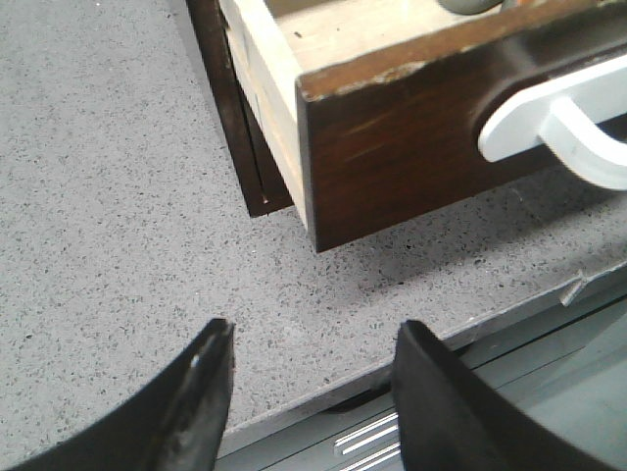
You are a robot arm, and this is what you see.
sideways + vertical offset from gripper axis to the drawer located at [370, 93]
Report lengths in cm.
Right 1.4 centimeters, up 5.8 centimeters

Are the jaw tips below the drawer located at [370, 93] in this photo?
Yes

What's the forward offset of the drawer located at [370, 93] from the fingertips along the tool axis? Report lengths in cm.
2.3 centimeters

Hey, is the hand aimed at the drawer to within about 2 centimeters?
No

